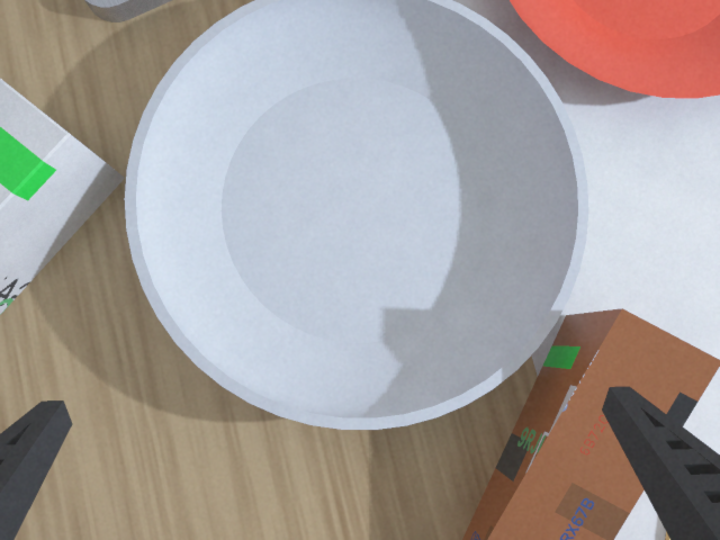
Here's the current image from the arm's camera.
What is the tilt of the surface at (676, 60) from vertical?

67°.

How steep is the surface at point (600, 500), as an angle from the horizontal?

14°.

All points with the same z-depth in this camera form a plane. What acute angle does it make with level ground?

8°.

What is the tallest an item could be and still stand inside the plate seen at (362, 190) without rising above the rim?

2.4 cm.

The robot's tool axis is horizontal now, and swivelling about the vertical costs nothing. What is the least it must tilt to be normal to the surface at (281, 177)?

90°.

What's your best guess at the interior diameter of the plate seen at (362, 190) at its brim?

18.0 cm.

